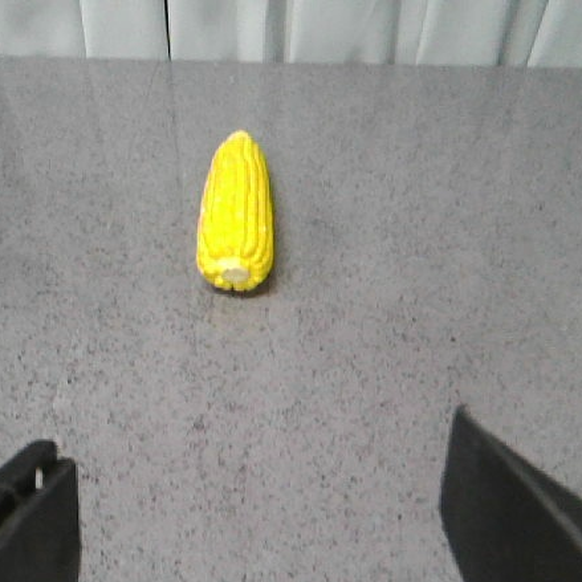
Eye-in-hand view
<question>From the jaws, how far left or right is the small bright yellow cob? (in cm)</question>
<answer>1.1 centimetres to the left</answer>
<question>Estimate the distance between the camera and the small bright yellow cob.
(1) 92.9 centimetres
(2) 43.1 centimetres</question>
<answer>(2)</answer>
